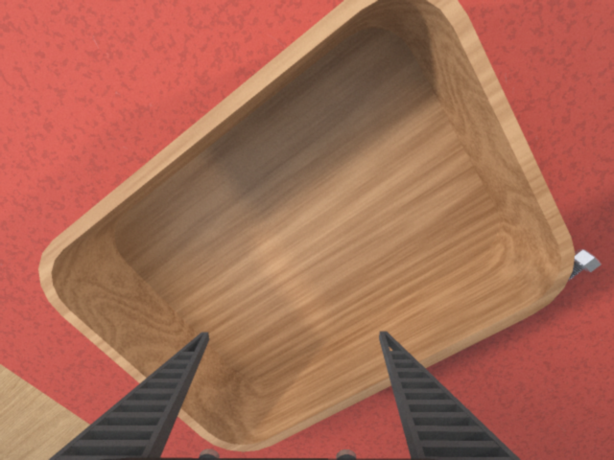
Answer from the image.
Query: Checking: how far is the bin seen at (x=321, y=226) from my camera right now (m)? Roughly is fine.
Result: 0.25 m
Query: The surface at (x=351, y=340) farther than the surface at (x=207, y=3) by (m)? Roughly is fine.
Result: 0.07 m
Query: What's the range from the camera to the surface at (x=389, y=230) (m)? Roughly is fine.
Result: 0.25 m
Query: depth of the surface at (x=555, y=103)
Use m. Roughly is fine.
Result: 0.22 m
